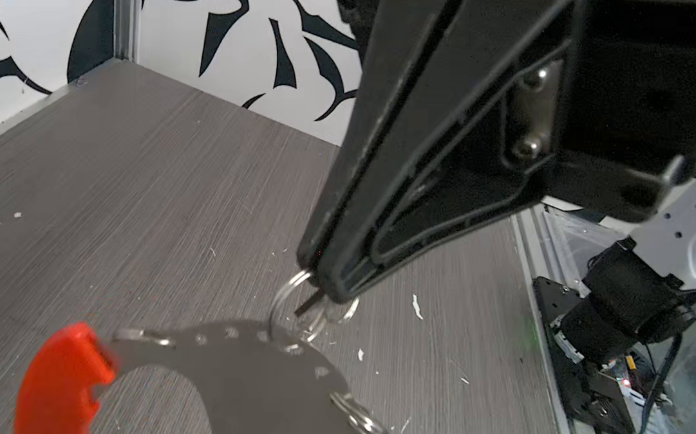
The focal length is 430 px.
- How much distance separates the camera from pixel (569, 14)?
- 0.106 m
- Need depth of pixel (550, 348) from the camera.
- 0.572 m
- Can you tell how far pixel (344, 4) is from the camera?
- 0.146 m
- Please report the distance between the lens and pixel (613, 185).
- 0.134 m
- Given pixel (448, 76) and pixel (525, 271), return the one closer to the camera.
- pixel (448, 76)
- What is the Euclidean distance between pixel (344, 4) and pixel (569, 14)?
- 0.067 m
